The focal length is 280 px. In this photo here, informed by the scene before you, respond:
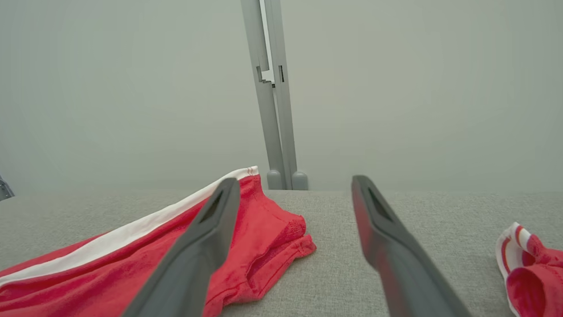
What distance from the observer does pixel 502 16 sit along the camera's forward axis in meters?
0.50

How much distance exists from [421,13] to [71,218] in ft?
2.25

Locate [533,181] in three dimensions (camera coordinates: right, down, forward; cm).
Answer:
(57.1, 5.2, 61.0)

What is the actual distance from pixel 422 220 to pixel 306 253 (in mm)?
142

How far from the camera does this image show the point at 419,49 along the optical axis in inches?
21.57

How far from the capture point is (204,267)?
76mm

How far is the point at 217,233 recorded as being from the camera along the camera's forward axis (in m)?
0.08

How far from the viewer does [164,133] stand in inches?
30.10

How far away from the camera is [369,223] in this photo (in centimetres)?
8.4

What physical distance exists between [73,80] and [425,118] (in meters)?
0.89

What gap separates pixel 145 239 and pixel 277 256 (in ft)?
0.46

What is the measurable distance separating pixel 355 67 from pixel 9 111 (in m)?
1.02

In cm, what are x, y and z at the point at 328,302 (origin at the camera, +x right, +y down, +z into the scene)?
(3.9, 11.8, 22.7)

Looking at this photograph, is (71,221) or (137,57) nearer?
(71,221)

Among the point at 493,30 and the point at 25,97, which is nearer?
the point at 493,30

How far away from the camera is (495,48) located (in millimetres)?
519

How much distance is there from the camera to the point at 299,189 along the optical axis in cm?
72.6

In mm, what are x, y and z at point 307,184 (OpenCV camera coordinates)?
(68, 67, 727)

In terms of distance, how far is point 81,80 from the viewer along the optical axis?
29.21 inches

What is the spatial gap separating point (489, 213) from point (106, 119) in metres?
0.88

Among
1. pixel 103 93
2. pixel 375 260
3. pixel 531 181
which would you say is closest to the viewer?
pixel 375 260

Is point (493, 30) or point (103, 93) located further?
point (103, 93)

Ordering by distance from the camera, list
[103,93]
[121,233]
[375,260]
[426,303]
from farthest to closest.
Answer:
[103,93]
[121,233]
[375,260]
[426,303]
